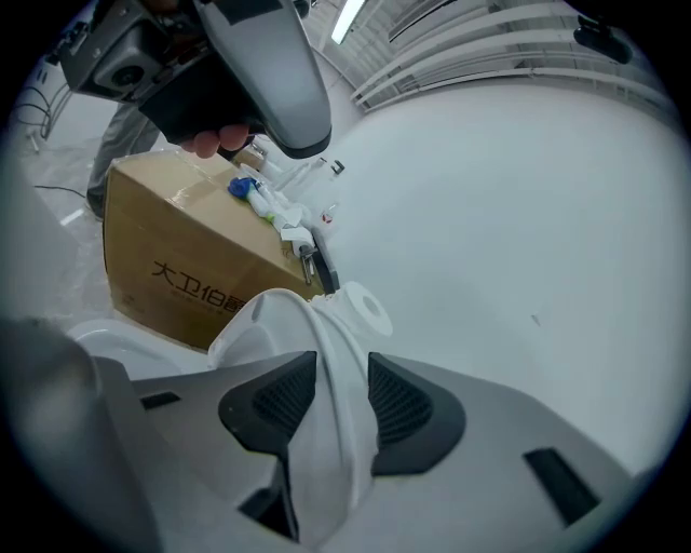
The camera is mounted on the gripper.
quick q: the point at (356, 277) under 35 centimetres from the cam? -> no
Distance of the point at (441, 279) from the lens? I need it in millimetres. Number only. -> 392
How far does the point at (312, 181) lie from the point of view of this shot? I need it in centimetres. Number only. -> 90.8
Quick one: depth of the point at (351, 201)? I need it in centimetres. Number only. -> 97.5
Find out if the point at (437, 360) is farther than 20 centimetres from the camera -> yes
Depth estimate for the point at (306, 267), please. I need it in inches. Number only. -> 21.7
